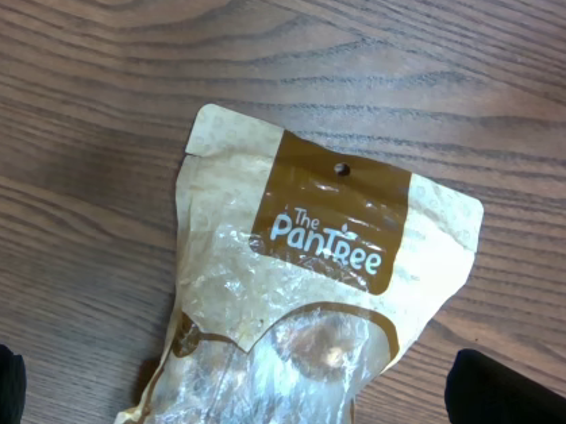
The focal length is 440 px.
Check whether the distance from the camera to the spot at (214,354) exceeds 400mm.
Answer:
No.
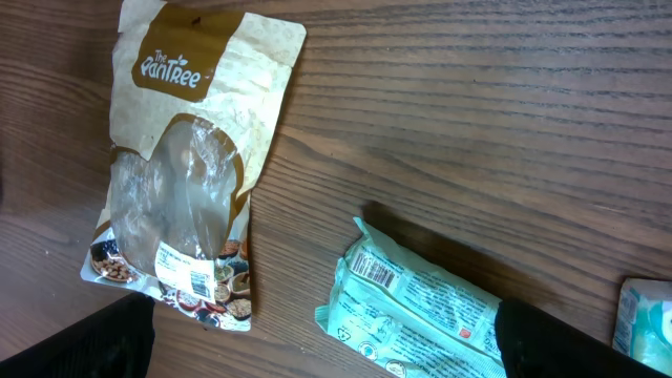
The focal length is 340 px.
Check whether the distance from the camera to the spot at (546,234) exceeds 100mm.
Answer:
Yes.
